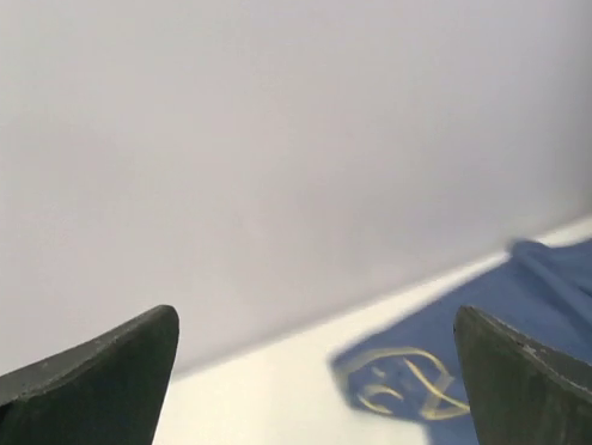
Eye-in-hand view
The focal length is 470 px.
Prompt: For my depth test, please say which of pixel (551, 260) and pixel (188, 71) is the farther object.
Response: Pixel (551, 260)

Prompt: pixel (6, 48) further from lens than pixel (309, 322)
Response: No

Prompt: Say which is nearer to the lens: pixel (2, 66) or pixel (97, 284).
Response: Pixel (2, 66)

